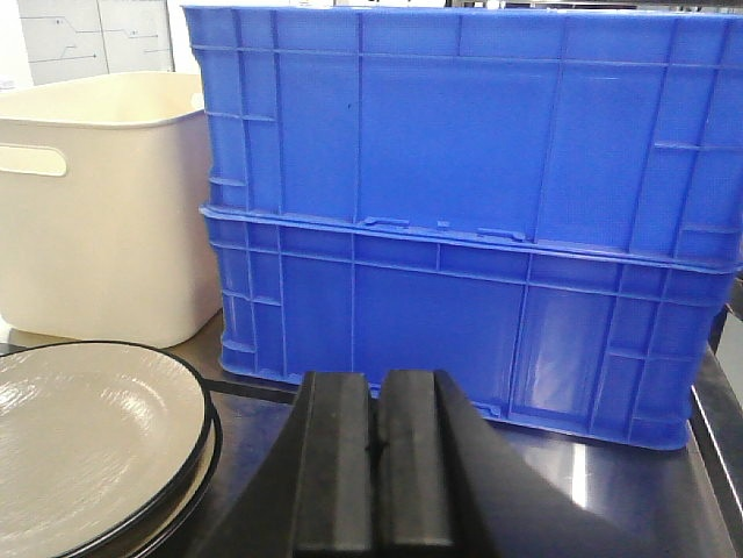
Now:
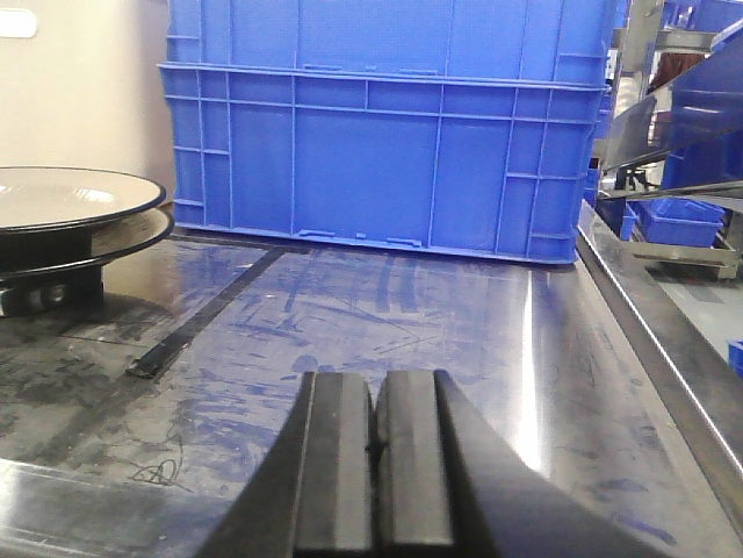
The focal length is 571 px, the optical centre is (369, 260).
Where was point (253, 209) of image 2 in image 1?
[309, 360]
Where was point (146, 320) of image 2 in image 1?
out of view
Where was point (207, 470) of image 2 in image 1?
out of view
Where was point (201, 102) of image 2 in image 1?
[249, 253]
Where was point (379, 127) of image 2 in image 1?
[452, 289]
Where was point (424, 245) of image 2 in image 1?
[503, 414]
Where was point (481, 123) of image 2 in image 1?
[577, 295]
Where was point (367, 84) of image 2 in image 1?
[439, 246]
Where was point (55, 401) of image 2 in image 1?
out of view
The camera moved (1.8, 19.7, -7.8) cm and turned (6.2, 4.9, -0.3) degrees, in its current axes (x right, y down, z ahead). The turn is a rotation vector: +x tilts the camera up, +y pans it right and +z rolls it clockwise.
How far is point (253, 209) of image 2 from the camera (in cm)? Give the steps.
Same point in image 1: (309, 360)
Lens distortion: small
Corrected for the turn = (309, 360) rotated by (-6.2, -4.9, 0.3) degrees = (256, 427)
Shift in y = 427 - 209 = 218 px
Pixels from centre = 427 - 260 = 167 px
Depth = (focal length * move down - pixels from centre * move ahead) / shift = (571 * 19.7 - 167 * (-7.8)) / 218 = (11248.7 - (-1302.6)) / 218 = 12551.3 / 218 = 57.6 cm
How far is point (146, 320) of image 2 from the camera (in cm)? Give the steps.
Same point in image 1: out of view, so can't triangulate
Estimated depth ≈ 39.4 cm
